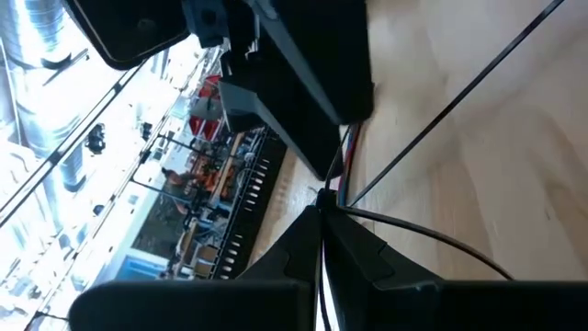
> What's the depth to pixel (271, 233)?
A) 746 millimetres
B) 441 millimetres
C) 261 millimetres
B) 441 millimetres
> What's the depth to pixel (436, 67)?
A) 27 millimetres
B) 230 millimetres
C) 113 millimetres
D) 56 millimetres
B) 230 millimetres
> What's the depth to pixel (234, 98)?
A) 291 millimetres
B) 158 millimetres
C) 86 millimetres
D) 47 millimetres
B) 158 millimetres
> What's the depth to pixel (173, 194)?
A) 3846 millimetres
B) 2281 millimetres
A) 3846 millimetres
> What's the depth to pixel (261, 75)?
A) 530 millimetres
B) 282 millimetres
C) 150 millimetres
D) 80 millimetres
C) 150 millimetres
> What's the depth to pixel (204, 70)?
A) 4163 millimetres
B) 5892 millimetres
A) 4163 millimetres
